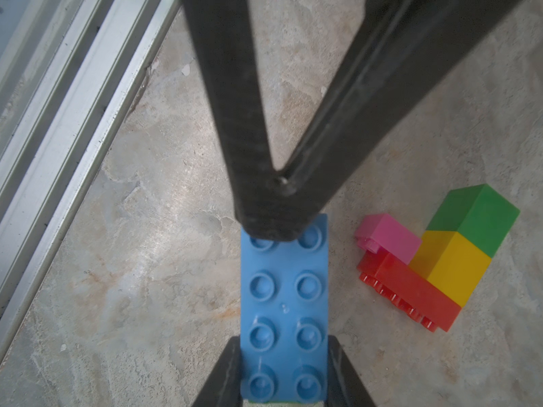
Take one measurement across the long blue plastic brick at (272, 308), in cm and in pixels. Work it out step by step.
Real span ≈ 3.3 cm
Opposite edges: (241, 308), (328, 309)
Apparent span = √((328 - 241)² + (309 - 308)²) = 87 px
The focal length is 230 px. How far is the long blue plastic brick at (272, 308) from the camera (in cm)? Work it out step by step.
Distance from the camera = focal length · real span / apparent span = 230 · 3.3 / 87 = 8.7 cm
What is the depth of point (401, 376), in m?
0.189
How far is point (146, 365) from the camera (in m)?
0.174
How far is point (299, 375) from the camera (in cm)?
8.0
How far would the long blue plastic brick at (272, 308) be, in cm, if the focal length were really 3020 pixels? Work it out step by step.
Distance from the camera = focal length · real span / apparent span = 3020 · 3.3 / 87 = 114.6 cm
